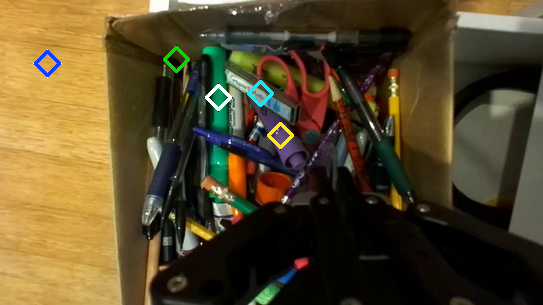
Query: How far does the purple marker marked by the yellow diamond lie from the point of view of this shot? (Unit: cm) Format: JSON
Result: {"estimate_cm": 21.6}
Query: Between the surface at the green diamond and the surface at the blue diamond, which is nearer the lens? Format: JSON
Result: {"estimate": "surface at the green diamond"}
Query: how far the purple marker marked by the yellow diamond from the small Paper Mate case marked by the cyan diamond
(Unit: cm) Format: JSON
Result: {"estimate_cm": 3.3}
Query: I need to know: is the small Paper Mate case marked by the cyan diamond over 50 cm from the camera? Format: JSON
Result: {"estimate": false}
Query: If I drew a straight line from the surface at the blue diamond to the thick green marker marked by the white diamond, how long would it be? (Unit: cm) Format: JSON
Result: {"estimate_cm": 79.1}
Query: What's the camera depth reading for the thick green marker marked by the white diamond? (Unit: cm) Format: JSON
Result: {"estimate_cm": 23.7}
